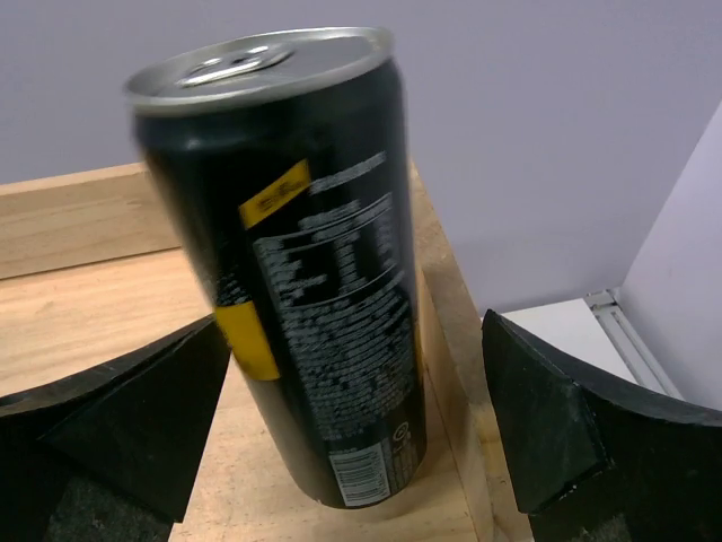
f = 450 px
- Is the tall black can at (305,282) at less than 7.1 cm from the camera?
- nope
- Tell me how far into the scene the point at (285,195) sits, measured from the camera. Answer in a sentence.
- The point at (285,195) sits about 8.6 cm away.
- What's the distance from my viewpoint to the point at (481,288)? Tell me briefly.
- About 68.7 cm.
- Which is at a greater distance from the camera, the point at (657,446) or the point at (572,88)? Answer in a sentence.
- The point at (572,88) lies farther out.
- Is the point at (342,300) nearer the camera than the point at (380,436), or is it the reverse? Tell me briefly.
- The point at (342,300).
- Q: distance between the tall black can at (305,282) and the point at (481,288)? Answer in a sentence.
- The distance is about 61.9 cm.
